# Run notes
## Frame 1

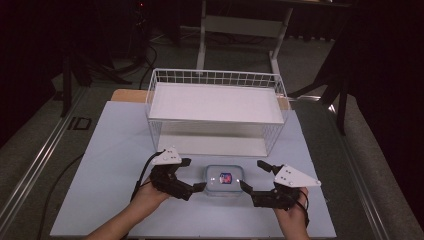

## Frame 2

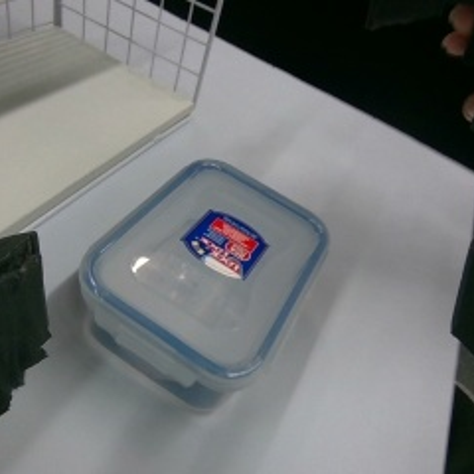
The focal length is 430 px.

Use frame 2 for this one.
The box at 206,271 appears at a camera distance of 0.199 m.
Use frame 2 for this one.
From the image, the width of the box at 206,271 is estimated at 0.094 m.
